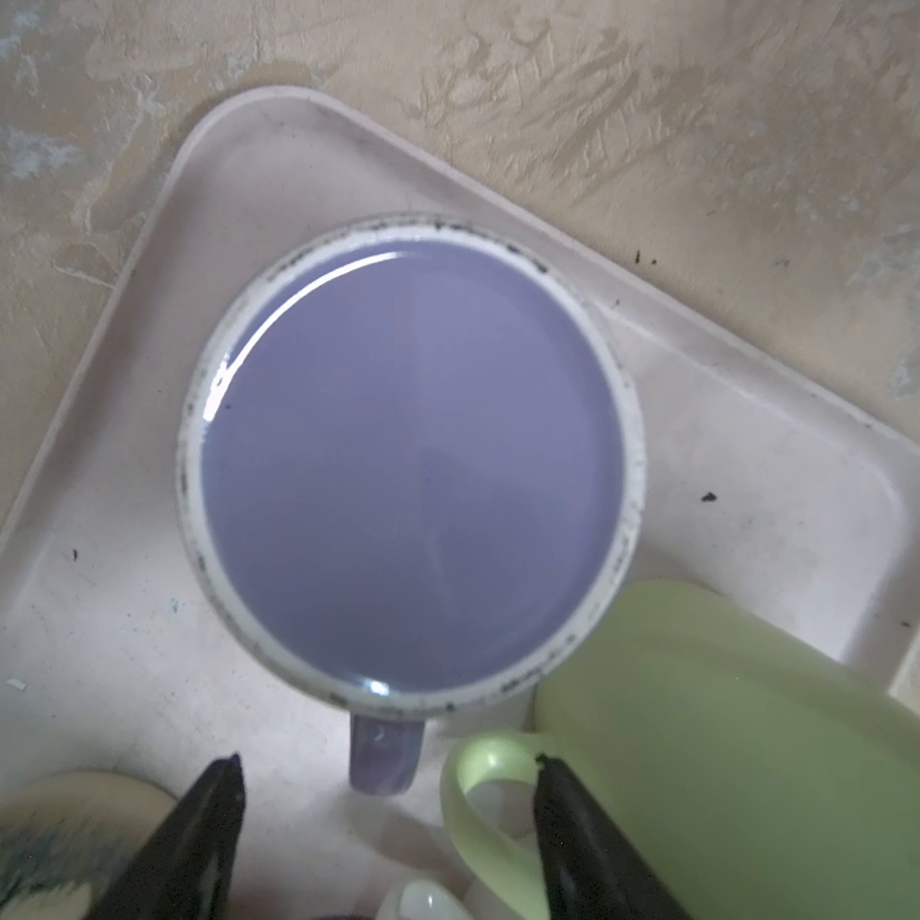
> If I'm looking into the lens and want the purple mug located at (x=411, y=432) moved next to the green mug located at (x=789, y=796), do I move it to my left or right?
left
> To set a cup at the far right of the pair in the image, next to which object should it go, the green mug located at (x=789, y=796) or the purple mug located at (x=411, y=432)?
the green mug
